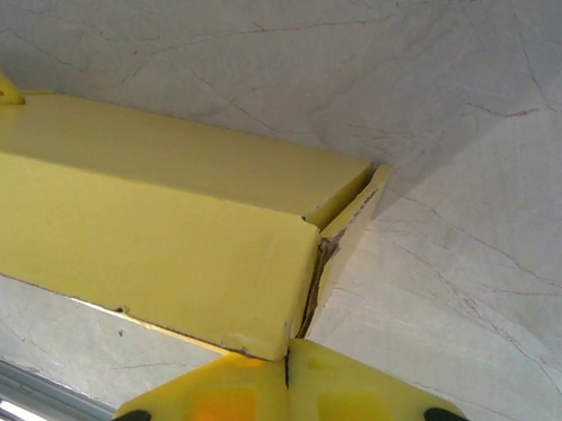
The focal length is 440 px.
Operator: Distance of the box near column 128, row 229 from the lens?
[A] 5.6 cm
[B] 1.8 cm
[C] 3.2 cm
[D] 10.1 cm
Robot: D
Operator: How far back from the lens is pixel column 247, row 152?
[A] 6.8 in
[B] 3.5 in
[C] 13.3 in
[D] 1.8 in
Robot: A
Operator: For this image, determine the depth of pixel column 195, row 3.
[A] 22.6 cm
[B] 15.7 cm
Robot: A
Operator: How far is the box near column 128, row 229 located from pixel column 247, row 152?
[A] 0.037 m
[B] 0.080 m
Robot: B
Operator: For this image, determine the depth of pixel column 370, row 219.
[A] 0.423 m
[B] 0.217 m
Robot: B
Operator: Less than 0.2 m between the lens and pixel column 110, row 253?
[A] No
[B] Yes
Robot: B
